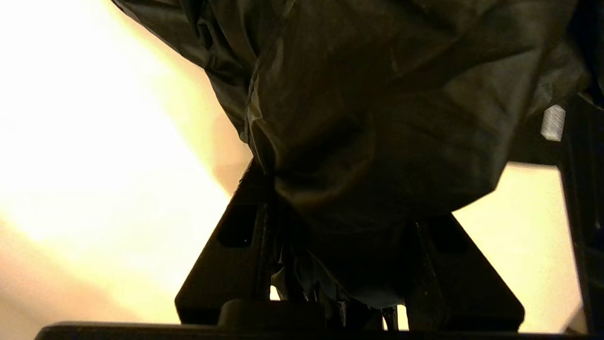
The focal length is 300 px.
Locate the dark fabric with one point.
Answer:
[377,118]

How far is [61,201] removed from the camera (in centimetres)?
22.7

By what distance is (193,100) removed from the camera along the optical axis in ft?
0.816

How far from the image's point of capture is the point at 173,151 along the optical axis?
0.253 meters

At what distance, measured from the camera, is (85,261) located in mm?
244

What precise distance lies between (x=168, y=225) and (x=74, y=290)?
0.284 feet

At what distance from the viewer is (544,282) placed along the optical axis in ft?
1.297

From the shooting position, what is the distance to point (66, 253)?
0.777 feet

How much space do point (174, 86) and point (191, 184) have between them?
0.274ft

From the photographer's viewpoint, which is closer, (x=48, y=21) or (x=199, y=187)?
(x=48, y=21)

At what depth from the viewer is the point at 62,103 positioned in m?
0.214

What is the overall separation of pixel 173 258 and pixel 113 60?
17.0cm

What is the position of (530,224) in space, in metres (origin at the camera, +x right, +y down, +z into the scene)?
(0.256, 0.059, 0.339)

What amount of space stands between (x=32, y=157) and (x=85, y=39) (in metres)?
0.091

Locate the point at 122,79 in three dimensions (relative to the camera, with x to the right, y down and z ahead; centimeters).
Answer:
(-13.6, -6.9, 22.6)

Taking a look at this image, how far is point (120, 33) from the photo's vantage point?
21.8 centimetres
